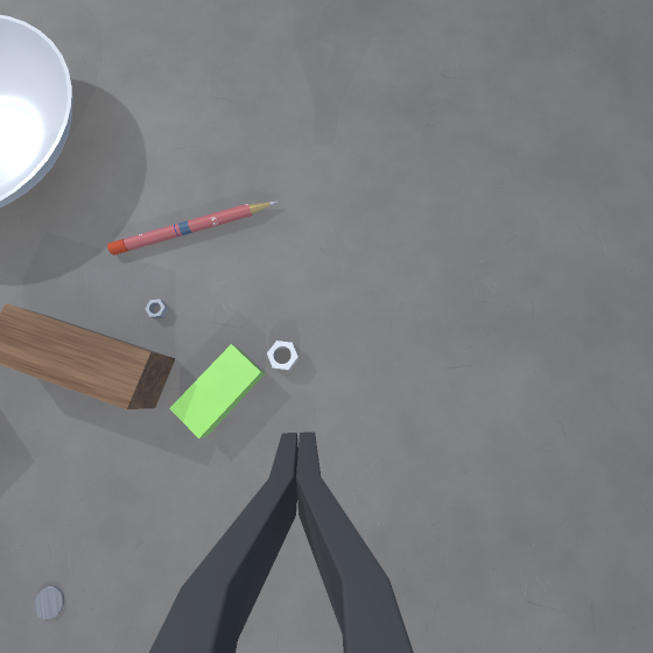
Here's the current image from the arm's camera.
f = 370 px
> which is nearer, the point at [393, 144] or the block @ [217, 391]
Use a full sentence.
Of the point at [393, 144] and the block @ [217, 391], nearest the camera position is the block @ [217, 391].
> Estimate the distance that separates the block @ [217, 391] and the pen @ [185, 227]. Use a full sentence.
The vector from the block @ [217, 391] to the pen @ [185, 227] has a length of 12.7 centimeters.
> I'd like the distance from the camera to the nut @ [153, 306]. Use a full sentence.
As far as I can tell, the nut @ [153, 306] is 27.5 centimeters from the camera.
> Estimate how far from the lens the coin @ [49, 602] is. Use a full sentence.
The z-distance from the camera to the coin @ [49, 602] is 23.8 centimeters.
> Check whether the distance from the camera to the pen @ [185, 227] exceeds 55 centimeters.
No.
> Based on this photo, what's the distance between the nut @ [153, 306] and the coin @ [49, 602]? Use a full sentence.
distance from the nut @ [153, 306] to the coin @ [49, 602] is roughly 20.3 centimeters
